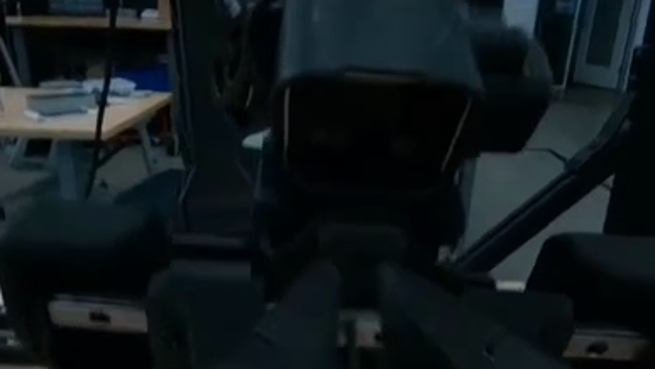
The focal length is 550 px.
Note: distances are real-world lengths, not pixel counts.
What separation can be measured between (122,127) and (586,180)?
64.42 inches

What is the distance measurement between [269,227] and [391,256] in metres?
0.037

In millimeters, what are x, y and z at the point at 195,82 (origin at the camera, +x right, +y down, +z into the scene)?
(-102, -78, 419)

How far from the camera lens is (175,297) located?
0.131 meters

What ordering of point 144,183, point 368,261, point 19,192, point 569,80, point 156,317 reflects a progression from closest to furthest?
point 156,317
point 368,261
point 144,183
point 19,192
point 569,80

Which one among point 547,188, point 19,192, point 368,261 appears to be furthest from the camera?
point 19,192

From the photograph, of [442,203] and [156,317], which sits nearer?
[156,317]

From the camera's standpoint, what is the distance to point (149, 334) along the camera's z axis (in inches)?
5.36

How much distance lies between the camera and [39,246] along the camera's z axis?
0.137 metres

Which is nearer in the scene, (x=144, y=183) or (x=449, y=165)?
(x=449, y=165)

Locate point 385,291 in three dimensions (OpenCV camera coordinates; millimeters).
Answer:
(10, 19, 94)

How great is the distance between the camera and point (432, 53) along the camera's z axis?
0.132 m

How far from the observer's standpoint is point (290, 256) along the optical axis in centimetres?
15.7

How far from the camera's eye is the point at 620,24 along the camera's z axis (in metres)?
4.816

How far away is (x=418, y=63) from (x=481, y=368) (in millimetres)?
82

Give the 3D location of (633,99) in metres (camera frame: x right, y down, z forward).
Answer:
(0.243, -0.068, 0.443)

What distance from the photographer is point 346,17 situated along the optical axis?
0.444 feet

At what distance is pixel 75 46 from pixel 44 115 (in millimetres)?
2257

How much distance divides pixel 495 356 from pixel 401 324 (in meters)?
0.021

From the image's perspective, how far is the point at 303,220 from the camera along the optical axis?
6.26 inches

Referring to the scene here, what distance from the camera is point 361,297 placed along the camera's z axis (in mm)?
151

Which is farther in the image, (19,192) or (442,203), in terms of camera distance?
(19,192)

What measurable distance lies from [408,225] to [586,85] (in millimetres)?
5478
